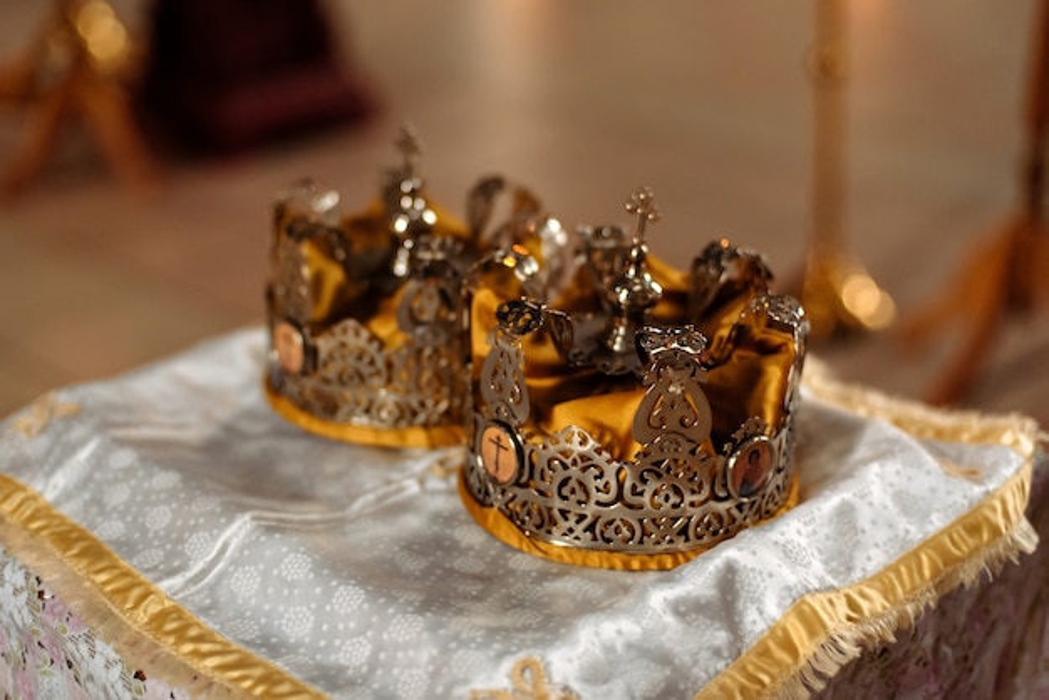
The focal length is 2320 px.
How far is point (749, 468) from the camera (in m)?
1.38
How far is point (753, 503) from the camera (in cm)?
139.3
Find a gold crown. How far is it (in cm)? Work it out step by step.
Pixel: (632, 404)
Opposite edges: (471, 511), (793, 300)
Size in pixels = √((793 − 471)² + (511 − 300)²) = 385 px
Real size ≈ 23.0 cm
Distance from the camera = focal length × real size / size in pixels = 2320 × 23.0 / 385 = 138.6 cm
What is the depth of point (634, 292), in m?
1.44
